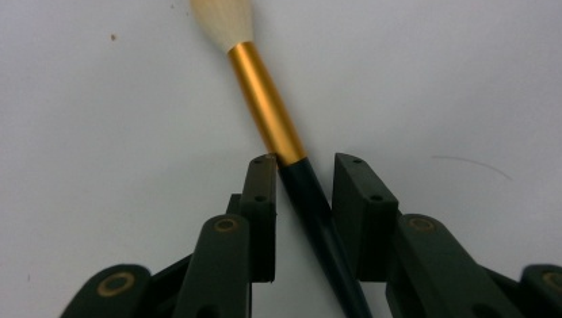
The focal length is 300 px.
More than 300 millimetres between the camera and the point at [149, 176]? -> no
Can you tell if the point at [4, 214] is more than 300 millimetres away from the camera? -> no
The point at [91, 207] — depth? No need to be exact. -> 126 millimetres
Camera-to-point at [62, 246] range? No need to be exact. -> 128 millimetres
